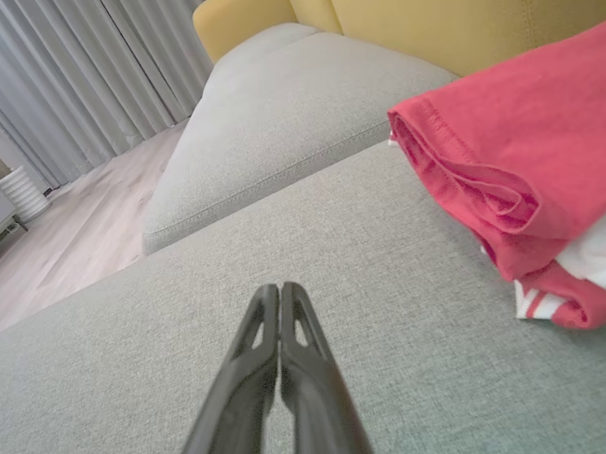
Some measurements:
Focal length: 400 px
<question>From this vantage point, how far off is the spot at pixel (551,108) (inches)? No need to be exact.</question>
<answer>7 in.</answer>
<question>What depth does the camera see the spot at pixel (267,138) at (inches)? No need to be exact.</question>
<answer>25 in.</answer>
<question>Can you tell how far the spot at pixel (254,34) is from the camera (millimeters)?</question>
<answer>2589 mm.</answer>
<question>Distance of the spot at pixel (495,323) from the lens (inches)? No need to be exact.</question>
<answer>7 in.</answer>
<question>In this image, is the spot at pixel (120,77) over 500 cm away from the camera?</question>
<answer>No.</answer>
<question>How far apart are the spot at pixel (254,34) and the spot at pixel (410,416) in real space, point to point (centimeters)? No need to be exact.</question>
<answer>277 cm.</answer>
